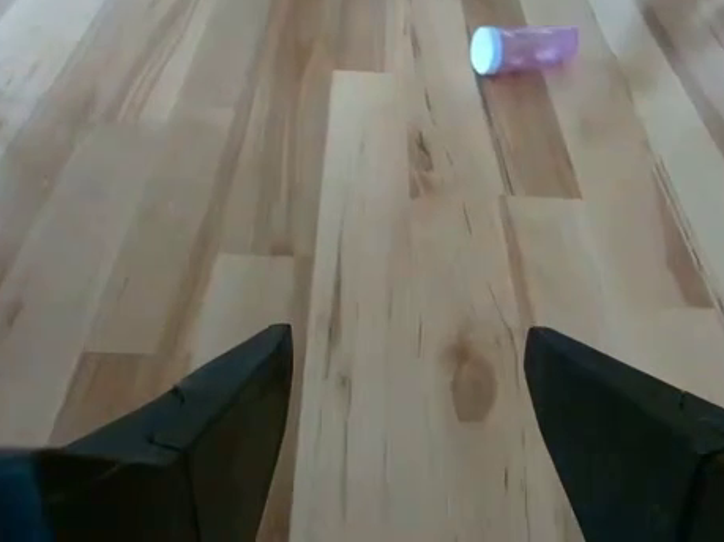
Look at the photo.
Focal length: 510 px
The longest side of the small pink bottle is approximately 7 centimetres.
From the white cap at x=486, y=40 to the small pink bottle at x=529, y=48 it is 3 centimetres.
